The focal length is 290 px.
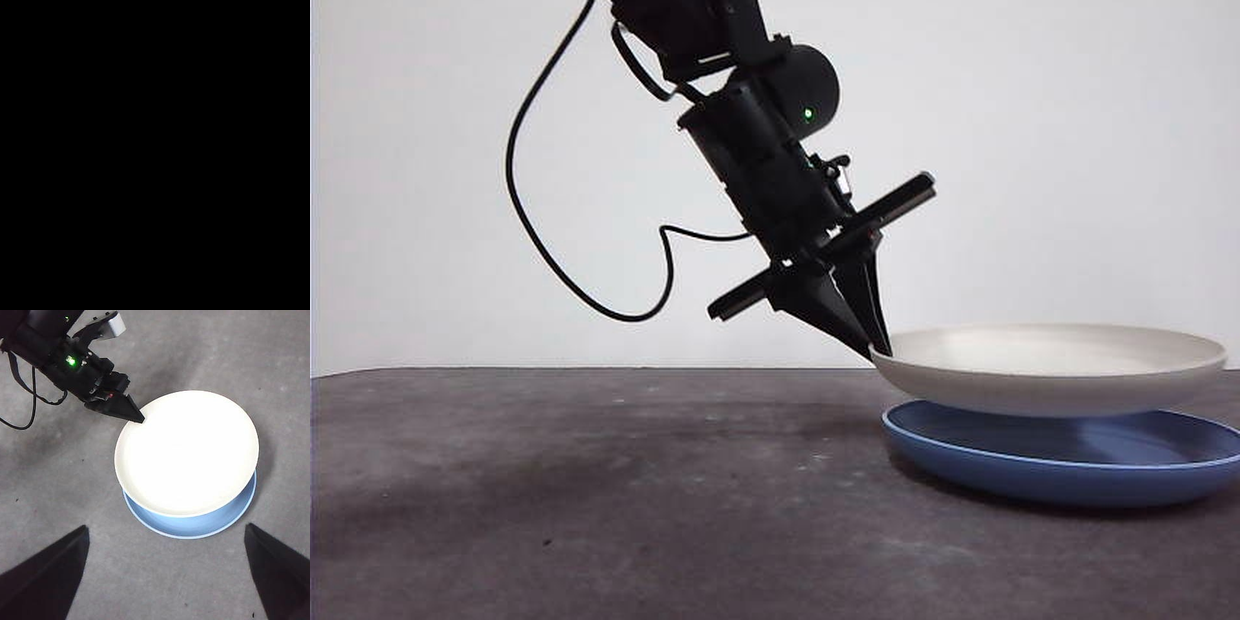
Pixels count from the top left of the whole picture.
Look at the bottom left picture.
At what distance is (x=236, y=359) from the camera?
57.0 cm

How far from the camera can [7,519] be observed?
47.1cm

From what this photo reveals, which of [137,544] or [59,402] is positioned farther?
[59,402]

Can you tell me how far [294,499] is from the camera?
0.412 meters

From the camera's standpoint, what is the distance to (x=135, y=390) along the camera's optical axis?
1.870 ft

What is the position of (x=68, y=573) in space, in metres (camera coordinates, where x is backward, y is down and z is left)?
(-0.102, 0.037, 0.030)

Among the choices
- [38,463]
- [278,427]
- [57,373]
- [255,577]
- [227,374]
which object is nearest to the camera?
[255,577]

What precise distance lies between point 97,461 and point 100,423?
0.270 feet

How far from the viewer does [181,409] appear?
1.469 feet

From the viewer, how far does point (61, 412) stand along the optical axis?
566mm

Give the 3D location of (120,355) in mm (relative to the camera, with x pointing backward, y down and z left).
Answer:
(-630, -235, 74)

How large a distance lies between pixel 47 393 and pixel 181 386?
0.273m

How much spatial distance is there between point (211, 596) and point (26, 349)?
1.215ft

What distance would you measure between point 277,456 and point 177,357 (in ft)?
0.969

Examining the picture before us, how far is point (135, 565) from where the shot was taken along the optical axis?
402mm

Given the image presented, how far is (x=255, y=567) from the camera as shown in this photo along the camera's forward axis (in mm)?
107

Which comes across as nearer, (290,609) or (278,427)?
(290,609)
